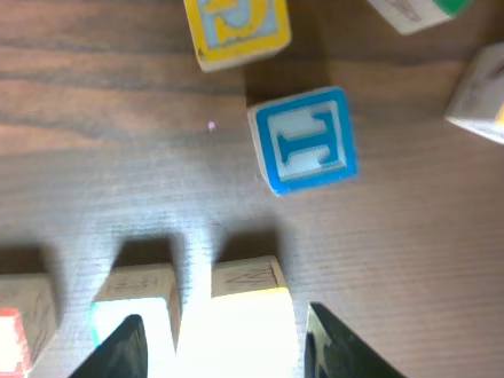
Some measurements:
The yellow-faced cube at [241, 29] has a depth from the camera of 11.4 centimeters.
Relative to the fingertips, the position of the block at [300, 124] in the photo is higher.
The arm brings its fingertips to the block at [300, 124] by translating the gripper 2.7 centimeters to the right, 4.5 centimeters up and 5.0 centimeters forward.
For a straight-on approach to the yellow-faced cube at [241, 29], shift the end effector 0.7 centimeters to the right and 7.3 centimeters up.
